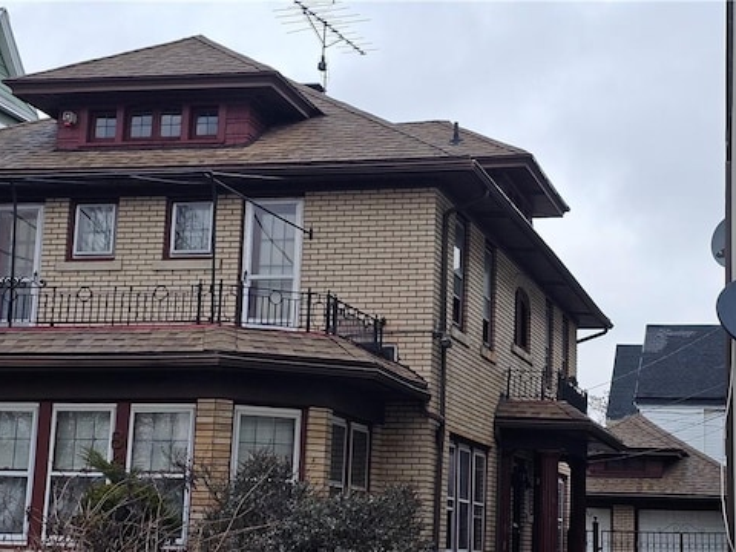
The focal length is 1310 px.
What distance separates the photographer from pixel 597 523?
2969 centimetres

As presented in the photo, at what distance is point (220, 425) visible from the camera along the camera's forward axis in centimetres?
1415

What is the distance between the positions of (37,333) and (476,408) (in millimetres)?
6500

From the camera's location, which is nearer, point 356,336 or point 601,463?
point 356,336

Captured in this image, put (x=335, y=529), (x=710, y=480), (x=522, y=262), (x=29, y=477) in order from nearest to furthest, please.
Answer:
1. (x=335, y=529)
2. (x=29, y=477)
3. (x=522, y=262)
4. (x=710, y=480)

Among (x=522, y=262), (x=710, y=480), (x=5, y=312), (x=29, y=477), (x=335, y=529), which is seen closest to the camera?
(x=335, y=529)

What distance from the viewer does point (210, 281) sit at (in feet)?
54.7

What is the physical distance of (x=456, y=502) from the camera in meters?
17.8

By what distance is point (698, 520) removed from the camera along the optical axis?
101 feet

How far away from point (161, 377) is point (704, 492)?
18083 mm

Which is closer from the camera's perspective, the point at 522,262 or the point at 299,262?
the point at 299,262

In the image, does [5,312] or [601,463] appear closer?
[5,312]

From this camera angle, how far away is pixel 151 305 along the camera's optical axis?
55.2 feet

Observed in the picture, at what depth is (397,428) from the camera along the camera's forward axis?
16324 mm

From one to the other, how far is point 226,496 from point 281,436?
200 centimetres

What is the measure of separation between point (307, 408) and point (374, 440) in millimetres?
1967

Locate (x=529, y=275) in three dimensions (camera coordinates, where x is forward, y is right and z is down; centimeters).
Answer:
(2233, 276, -1)

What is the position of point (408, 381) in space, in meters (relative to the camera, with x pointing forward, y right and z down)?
(15.33, 0.48, 1.23)

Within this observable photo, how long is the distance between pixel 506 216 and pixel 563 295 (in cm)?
672

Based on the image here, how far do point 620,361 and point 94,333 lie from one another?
130 ft

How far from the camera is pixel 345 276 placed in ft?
54.3

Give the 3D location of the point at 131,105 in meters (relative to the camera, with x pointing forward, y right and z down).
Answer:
(18.06, -3.24, -2.34)

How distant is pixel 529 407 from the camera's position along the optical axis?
64.9 ft
